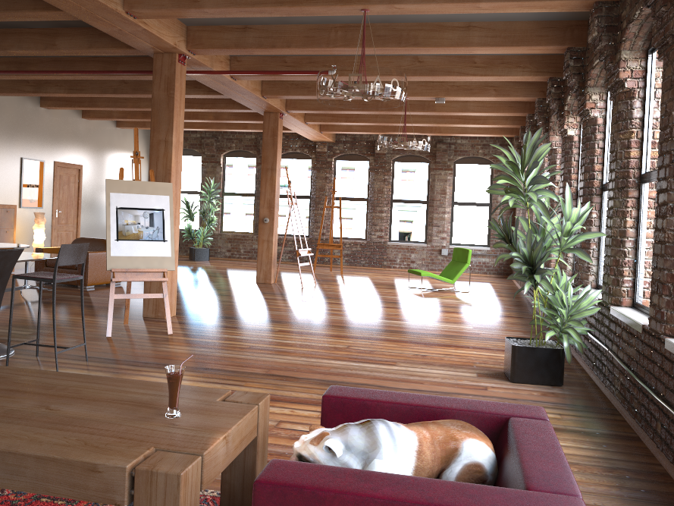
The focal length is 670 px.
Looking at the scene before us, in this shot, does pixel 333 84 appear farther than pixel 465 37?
No

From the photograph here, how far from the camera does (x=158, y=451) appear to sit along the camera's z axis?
210cm

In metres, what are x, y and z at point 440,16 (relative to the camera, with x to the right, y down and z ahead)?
(1.07, -2.43, 6.84)

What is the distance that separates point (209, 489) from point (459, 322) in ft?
19.6

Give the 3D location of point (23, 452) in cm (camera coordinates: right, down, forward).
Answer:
(-95, 60, 203)

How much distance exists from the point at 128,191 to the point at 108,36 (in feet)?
7.09

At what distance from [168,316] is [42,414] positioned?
4.57 m

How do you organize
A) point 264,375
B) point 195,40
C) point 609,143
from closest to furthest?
point 264,375 → point 609,143 → point 195,40

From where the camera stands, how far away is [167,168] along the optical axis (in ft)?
25.2

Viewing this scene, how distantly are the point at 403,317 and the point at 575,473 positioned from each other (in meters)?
5.26

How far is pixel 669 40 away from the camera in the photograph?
13.4ft

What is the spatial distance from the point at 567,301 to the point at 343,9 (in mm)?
3160

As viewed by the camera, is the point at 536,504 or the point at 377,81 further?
the point at 377,81

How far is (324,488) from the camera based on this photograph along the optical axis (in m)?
1.77

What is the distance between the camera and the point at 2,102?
38.6 feet

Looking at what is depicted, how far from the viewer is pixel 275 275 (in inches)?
486

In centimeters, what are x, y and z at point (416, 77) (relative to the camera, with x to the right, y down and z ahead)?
(103, -227, 865)

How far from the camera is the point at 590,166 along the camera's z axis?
22.3ft

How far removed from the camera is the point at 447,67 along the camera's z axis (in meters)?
8.49

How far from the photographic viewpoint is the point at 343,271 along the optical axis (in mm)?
15588

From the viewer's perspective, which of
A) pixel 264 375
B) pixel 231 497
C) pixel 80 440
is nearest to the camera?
pixel 80 440

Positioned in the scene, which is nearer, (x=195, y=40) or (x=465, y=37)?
(x=465, y=37)

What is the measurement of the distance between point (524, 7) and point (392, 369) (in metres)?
3.27
